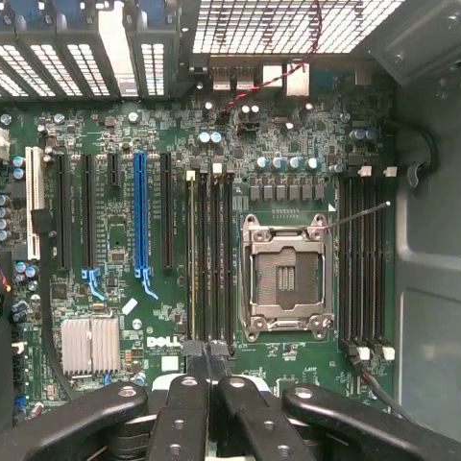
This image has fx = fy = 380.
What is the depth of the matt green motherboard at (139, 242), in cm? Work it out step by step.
Physical size ~ 31.9 cm
Edges: (1, 246), (393, 237)
Apparent size = sqrt((393 - 1)**2 + (246 - 237)**2) = 392 px
Distance = focal length * physical size / apparent size = 380 * 31.9 / 392 = 30.9 cm
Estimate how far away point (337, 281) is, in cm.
31.1
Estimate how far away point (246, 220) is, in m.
0.31
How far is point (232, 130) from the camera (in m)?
0.30
